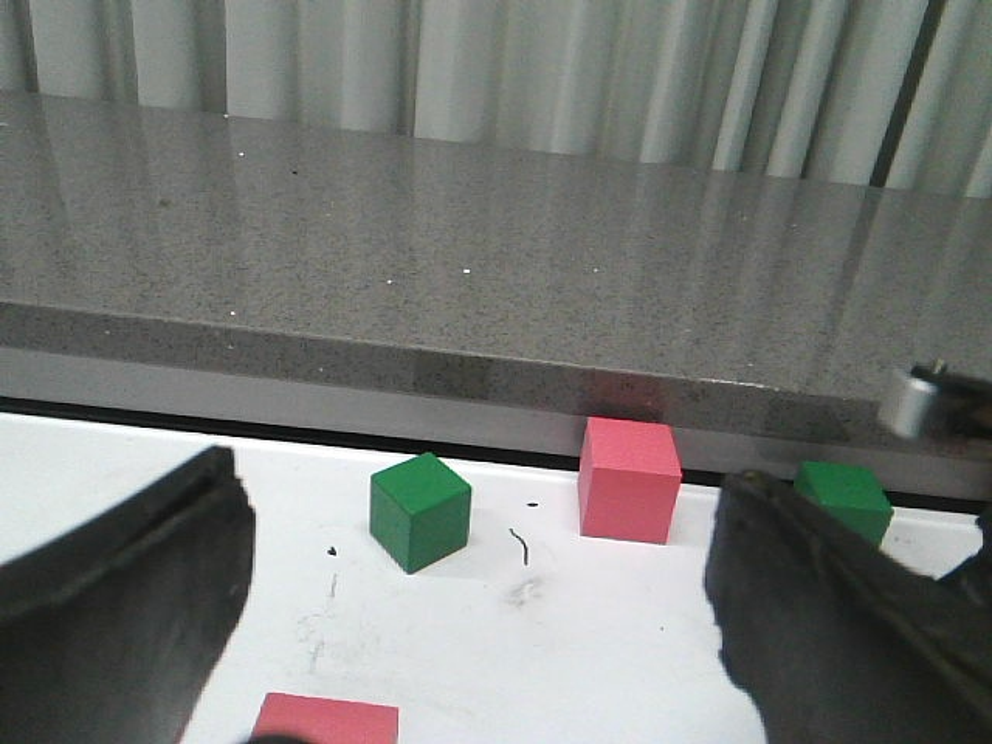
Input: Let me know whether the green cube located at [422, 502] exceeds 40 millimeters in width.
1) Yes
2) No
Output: 1) Yes
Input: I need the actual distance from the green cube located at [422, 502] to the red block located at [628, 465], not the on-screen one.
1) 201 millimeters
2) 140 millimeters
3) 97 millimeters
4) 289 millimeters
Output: 2) 140 millimeters
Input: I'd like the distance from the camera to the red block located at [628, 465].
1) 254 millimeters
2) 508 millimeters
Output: 2) 508 millimeters
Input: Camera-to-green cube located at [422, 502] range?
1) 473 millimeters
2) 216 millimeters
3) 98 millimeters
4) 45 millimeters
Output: 1) 473 millimeters
